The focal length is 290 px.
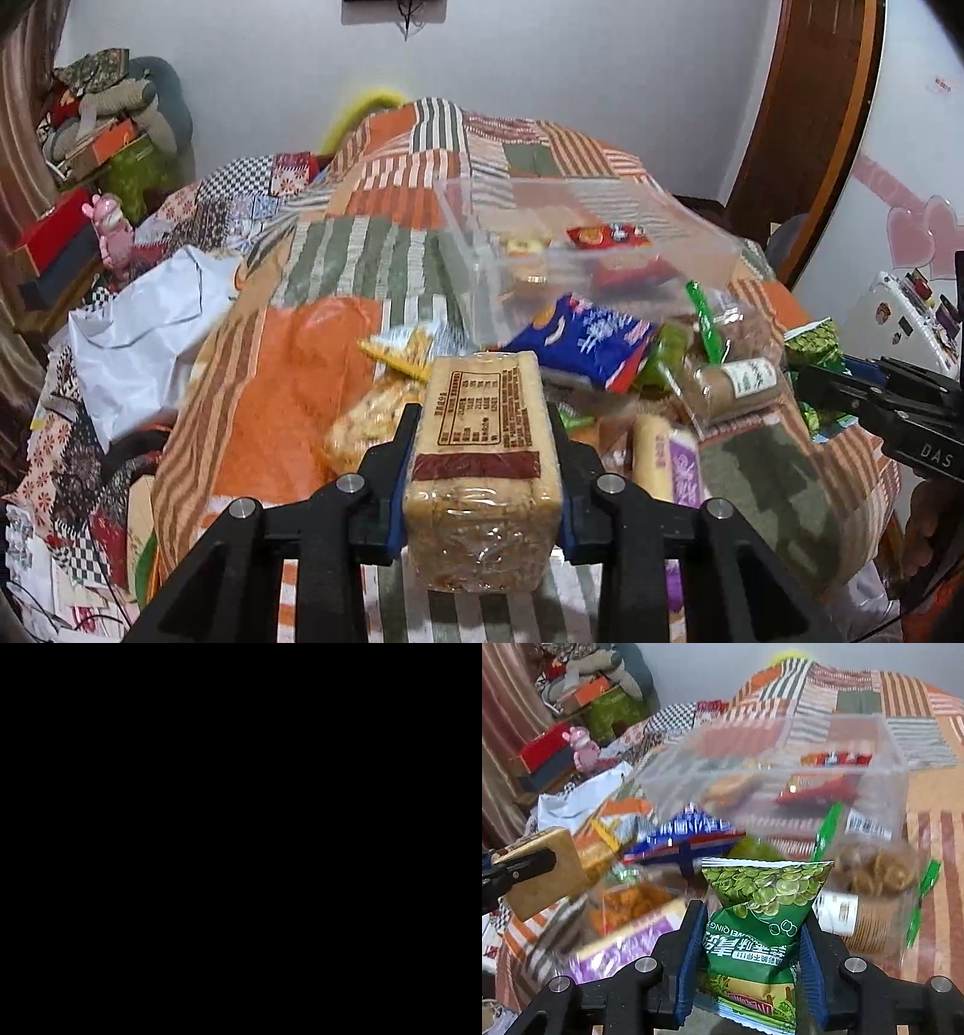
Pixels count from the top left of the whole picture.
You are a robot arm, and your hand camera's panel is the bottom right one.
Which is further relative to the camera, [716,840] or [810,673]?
[810,673]

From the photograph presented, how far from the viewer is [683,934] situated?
9.4cm

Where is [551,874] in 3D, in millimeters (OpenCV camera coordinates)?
(-138, 27, 203)

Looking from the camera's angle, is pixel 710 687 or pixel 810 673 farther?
pixel 710 687

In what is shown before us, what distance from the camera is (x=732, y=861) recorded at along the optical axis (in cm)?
12.0

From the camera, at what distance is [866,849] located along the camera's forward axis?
17.9 centimetres

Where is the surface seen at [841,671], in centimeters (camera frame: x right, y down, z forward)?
(32.4, -47.4, 67.5)

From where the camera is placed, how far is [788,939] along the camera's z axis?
0.095 meters

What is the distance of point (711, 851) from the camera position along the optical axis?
8.76 inches

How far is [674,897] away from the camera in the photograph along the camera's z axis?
220 millimetres

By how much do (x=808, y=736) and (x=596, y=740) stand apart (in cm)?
154.5

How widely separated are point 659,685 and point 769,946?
1.955 m

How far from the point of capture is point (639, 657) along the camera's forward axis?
4.982 ft

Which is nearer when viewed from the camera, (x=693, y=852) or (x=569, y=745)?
(x=693, y=852)

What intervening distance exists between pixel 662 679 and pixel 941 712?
1.653 meters

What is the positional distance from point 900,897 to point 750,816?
0.151 m

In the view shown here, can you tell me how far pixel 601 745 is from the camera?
4.997 ft
